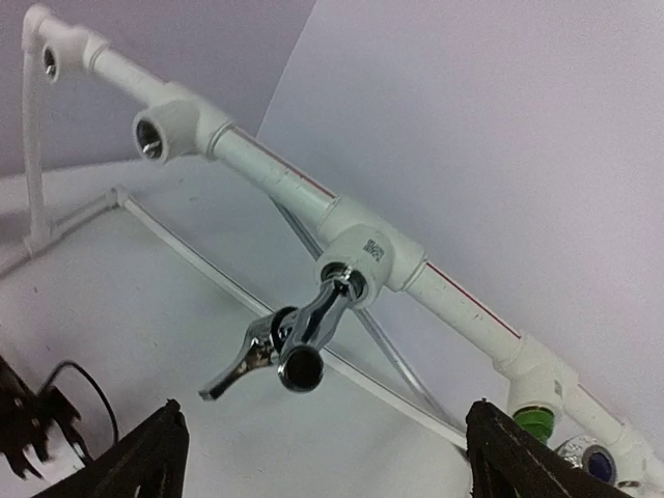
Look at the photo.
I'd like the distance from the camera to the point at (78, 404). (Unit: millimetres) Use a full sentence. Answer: Looking through the camera, the point at (78, 404) is about 373 millimetres away.
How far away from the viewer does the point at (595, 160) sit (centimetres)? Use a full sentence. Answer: Seen from the camera, the point at (595, 160) lies at a depth of 38.2 centimetres.
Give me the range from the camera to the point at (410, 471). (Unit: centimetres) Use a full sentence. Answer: The depth of the point at (410, 471) is 51.4 centimetres.
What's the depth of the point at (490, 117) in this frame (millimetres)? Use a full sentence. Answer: Looking through the camera, the point at (490, 117) is about 485 millimetres away.
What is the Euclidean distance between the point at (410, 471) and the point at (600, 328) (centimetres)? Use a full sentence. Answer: The estimated distance from the point at (600, 328) to the point at (410, 471) is 38.3 centimetres.
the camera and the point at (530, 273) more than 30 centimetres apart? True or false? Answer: True
